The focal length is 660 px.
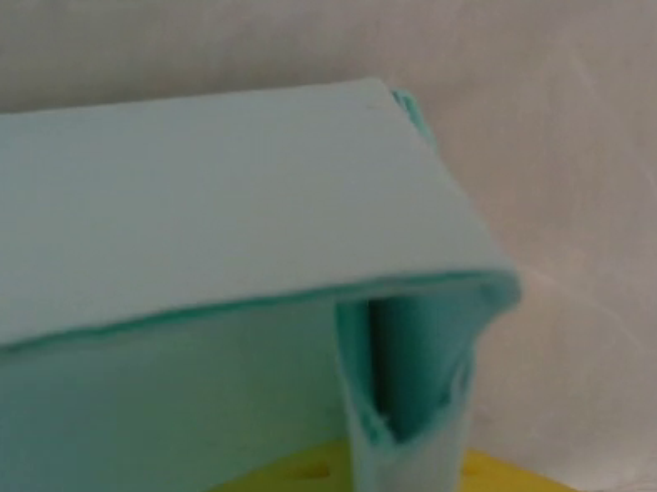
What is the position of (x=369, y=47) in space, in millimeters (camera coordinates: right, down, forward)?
(4, -21, 67)

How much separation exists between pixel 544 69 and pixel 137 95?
4.5 centimetres

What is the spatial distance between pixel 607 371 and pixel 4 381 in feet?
0.290

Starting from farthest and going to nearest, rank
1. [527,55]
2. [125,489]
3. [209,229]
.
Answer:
[125,489] > [527,55] > [209,229]

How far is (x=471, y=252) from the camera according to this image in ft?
0.159

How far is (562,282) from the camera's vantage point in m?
0.093

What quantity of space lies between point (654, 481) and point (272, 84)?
115 mm

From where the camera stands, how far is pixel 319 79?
6.8cm

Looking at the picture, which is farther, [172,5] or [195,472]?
[195,472]

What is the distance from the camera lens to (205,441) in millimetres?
91

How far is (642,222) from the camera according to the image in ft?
0.295

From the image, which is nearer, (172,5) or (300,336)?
(172,5)

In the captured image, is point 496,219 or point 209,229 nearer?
point 209,229

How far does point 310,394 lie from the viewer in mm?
91

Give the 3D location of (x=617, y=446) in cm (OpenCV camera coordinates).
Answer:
(5.4, 3.7, 12.0)

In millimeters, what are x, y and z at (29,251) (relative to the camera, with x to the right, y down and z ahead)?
(-22, 0, 49)

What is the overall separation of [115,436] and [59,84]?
1.82 inches

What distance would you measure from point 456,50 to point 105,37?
3.5 centimetres

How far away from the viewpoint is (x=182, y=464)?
9.2 centimetres

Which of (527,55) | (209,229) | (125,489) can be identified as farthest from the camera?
(125,489)

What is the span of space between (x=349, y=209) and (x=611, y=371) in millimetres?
75

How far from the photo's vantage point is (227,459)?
9.3cm

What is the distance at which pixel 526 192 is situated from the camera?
82 mm
